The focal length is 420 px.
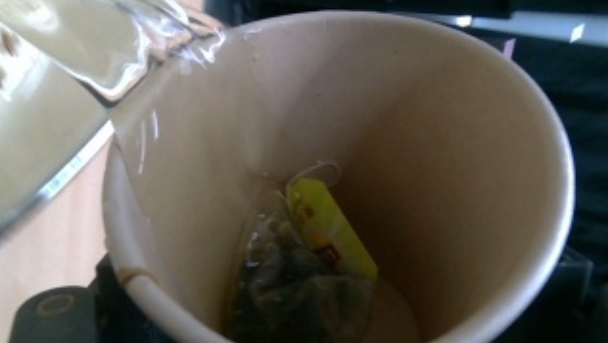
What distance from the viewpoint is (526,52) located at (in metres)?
1.944

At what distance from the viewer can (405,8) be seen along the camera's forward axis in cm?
156.1

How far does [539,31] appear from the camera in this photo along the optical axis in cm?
192.9

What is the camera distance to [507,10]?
1488 millimetres

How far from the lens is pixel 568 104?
192.1cm

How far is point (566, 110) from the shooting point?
1.927 meters

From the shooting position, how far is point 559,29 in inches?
75.10

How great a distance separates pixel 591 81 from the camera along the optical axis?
74.26 inches

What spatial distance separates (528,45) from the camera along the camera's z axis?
1934 mm
